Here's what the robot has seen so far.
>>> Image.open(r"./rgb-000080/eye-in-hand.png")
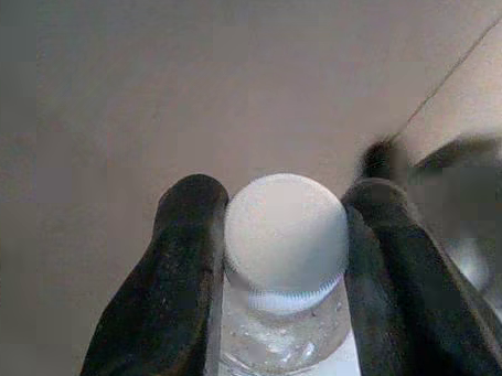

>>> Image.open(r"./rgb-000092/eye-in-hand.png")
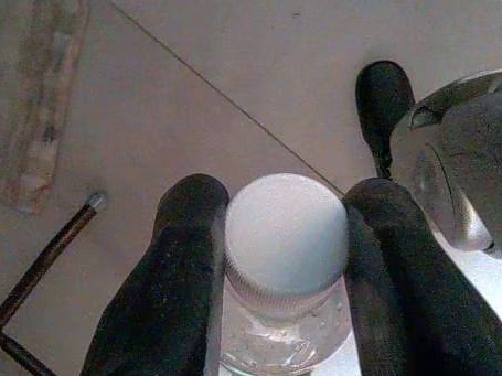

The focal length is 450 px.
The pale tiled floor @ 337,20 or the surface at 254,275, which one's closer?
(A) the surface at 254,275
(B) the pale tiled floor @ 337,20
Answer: (A)
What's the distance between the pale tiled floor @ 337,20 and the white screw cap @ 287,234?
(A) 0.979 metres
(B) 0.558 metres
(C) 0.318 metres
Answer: (B)
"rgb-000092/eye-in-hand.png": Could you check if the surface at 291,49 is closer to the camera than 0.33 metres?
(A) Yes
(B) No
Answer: (B)
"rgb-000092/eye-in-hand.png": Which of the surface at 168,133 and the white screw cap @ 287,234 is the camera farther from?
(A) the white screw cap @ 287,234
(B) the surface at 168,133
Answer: (B)
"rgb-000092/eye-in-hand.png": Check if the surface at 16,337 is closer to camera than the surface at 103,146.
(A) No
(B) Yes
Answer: (A)
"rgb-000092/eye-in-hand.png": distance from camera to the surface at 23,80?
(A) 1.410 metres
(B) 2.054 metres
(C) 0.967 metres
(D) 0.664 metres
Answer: (D)
